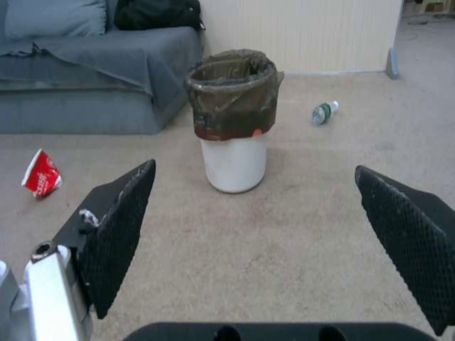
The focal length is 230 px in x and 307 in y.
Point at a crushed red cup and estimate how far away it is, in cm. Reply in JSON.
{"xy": [41, 173], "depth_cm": 77.8}
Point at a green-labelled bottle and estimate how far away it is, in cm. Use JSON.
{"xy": [324, 112], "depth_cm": 95.7}
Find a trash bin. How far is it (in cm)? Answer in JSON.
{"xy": [233, 120], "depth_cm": 58.8}
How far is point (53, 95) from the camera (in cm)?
105.2
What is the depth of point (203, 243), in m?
0.563
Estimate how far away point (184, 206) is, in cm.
66.8
